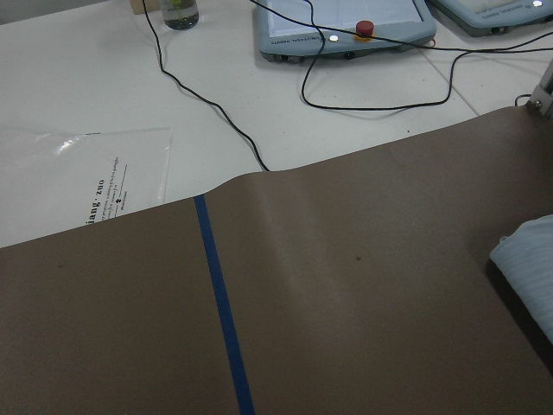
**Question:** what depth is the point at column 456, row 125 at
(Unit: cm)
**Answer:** Depth: 42 cm.

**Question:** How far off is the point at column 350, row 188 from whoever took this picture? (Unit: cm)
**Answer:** Roughly 39 cm.

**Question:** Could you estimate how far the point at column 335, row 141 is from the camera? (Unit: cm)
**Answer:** Around 57 cm.

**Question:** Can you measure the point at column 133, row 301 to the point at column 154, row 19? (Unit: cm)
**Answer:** About 67 cm, straight-line.

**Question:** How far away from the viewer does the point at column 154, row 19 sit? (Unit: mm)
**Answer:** The camera is 808 mm from the point at column 154, row 19.

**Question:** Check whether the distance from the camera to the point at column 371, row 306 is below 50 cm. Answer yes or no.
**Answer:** Yes.

